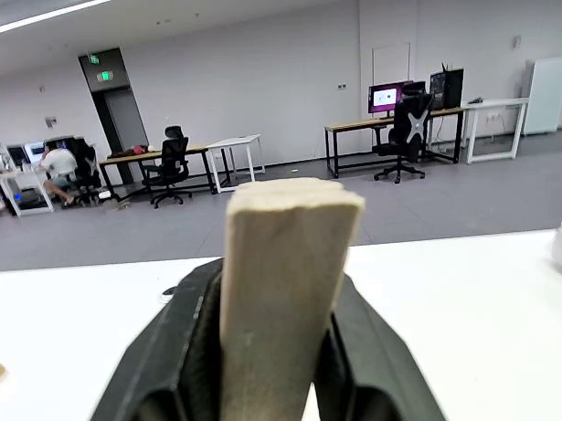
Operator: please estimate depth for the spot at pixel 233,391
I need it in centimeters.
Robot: roughly 6.5 cm
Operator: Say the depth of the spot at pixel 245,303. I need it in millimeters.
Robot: roughly 57 mm
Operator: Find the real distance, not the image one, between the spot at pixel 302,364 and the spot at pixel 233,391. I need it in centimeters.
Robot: roughly 1.8 cm
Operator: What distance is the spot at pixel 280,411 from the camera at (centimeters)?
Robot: roughly 6.9 cm
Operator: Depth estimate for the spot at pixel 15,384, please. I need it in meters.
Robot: roughly 0.277 m
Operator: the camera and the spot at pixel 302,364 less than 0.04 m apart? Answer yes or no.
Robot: no
